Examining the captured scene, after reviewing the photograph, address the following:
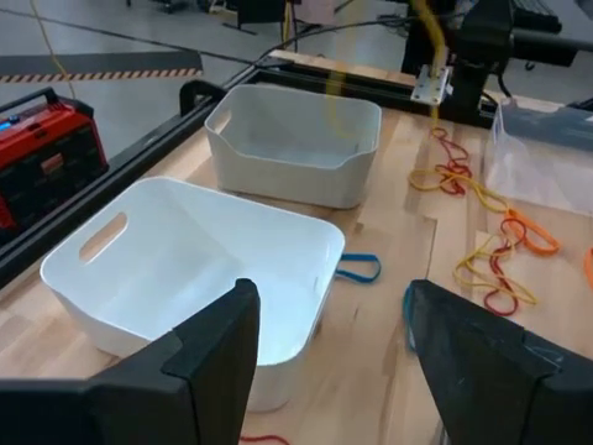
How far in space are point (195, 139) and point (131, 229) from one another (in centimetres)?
25.4

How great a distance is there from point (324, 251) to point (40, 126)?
1.570m

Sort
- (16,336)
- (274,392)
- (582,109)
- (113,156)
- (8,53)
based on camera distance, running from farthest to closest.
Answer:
(8,53), (113,156), (582,109), (16,336), (274,392)

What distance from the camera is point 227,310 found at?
85 millimetres

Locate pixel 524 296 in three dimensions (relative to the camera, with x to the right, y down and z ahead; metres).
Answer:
(0.223, 0.072, 0.387)

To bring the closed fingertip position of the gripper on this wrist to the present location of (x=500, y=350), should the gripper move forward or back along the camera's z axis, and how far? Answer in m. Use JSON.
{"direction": "back", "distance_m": 0.043}

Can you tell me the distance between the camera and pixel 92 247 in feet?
1.120

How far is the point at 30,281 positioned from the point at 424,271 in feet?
1.242

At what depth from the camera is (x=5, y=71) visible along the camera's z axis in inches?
111.99

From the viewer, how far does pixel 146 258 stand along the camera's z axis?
38.2 centimetres

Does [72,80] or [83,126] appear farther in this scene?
[72,80]

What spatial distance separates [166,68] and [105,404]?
132.53 inches

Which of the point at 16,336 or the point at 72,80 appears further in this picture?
the point at 72,80

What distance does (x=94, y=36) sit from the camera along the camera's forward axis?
3.473 m

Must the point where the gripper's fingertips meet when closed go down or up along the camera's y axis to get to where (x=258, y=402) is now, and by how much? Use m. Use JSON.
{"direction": "down", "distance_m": 0.104}

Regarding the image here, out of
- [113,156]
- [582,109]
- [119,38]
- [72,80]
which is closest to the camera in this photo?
[582,109]

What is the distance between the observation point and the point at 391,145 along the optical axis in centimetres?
59.8

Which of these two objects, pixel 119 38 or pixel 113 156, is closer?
pixel 113 156

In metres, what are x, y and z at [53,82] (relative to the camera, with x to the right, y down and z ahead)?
(-1.674, -0.967, 2.759)

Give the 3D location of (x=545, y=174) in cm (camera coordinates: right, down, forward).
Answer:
(30.3, -5.8, 48.2)

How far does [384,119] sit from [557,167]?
0.898 ft

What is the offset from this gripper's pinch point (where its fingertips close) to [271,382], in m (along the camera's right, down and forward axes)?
(-0.027, 0.081, 0.142)

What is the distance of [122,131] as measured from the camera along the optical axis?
229.9 cm

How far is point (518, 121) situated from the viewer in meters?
0.623

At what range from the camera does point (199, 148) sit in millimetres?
562

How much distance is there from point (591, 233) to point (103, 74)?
3.172 meters

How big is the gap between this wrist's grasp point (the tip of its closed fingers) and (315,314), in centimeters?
15.7
